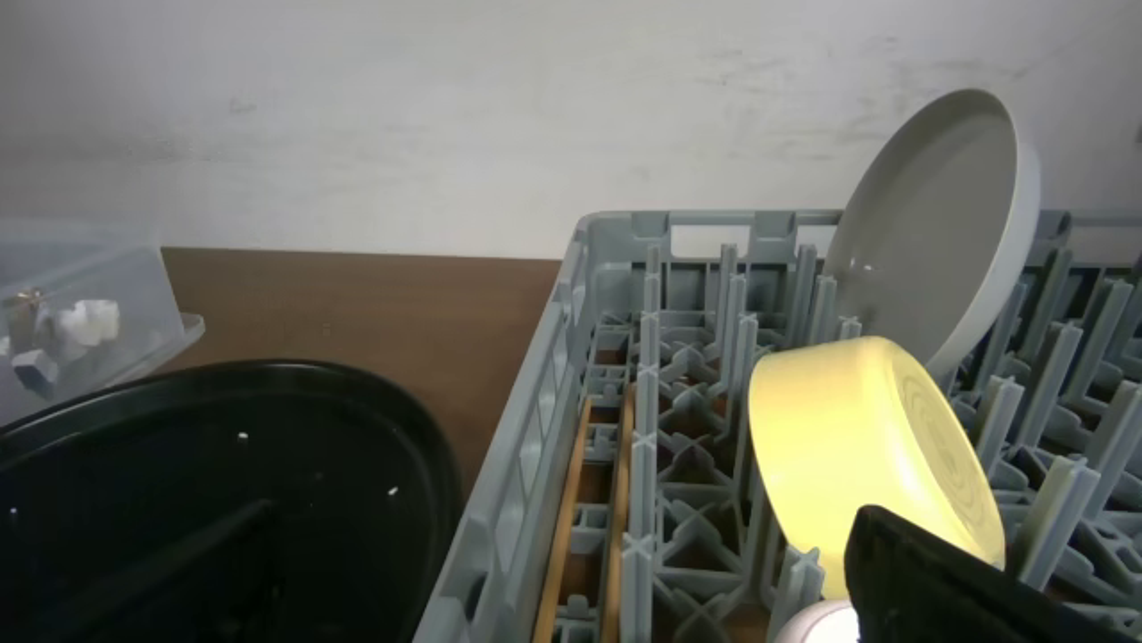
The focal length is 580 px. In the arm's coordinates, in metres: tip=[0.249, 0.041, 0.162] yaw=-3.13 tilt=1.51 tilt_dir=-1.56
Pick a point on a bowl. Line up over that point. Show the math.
Bowl: at (875, 449)
Spot straight below the gripper: below the image
Offset right in the image ≈ 0.101 m
Offset up in the image ≈ 0.084 m
Image right, in the arm's axes = (cos(yaw), sin(yaw)) = (cos(-3.13), sin(-3.13)) = (-1.000, -0.012)
Image up, in the arm's axes = (-sin(yaw), cos(yaw)) = (0.012, -1.000)
Move = offset right · image right + offset up · image up = 0.101 · (-1.000, -0.012) + 0.084 · (0.012, -1.000) = (-0.100, -0.085) m
New position = tip + move = (0.249, 0.041) + (-0.100, -0.085) = (0.149, -0.044) m
Distance to move = √((-0.100)² + (-0.085)²) = 0.131 m
Lined up to begin with (within 0.02 m)? 0.131 ≥ 0.02, so no
